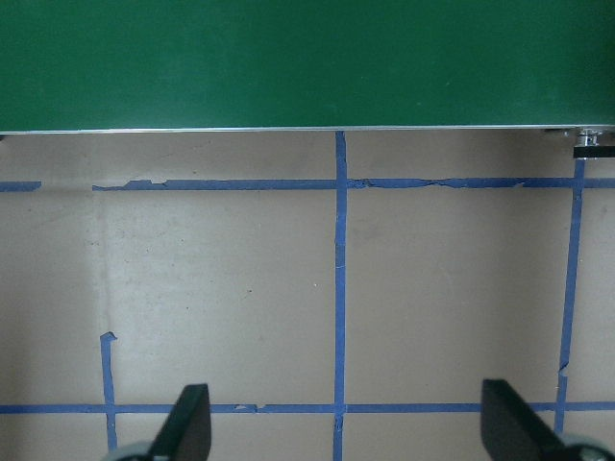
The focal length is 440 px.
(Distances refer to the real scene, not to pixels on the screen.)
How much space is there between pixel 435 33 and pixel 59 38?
0.307 meters

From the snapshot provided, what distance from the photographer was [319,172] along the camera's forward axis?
0.448 metres

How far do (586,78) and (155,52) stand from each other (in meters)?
0.356

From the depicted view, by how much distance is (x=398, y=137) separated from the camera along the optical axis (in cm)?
44.4

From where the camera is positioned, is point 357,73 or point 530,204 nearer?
point 357,73

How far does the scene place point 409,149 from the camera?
445 millimetres

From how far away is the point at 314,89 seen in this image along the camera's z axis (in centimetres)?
36.5

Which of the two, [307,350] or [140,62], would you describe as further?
[307,350]

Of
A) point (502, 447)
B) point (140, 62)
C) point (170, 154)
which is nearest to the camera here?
point (502, 447)

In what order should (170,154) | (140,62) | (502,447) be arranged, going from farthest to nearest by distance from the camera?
(170,154) → (140,62) → (502,447)

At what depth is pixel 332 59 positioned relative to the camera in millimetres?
363

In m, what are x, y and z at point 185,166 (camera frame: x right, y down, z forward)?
(-0.126, -0.064, 0.447)

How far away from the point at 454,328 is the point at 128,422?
366mm

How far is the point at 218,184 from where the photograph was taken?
0.449 m

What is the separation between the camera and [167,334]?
0.471m

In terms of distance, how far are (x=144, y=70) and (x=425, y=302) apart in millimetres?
344

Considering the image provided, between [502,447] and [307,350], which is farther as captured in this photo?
[307,350]

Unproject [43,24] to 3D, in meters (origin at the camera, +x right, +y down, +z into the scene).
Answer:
(-0.218, -0.167, 0.359)

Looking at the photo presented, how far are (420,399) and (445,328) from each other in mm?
83

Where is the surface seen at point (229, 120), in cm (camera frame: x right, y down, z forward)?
(-6.8, -9.0, 36.7)

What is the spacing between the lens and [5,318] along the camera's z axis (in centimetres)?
46.8

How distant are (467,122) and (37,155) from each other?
1.350 feet

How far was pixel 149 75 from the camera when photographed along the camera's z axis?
1.192ft
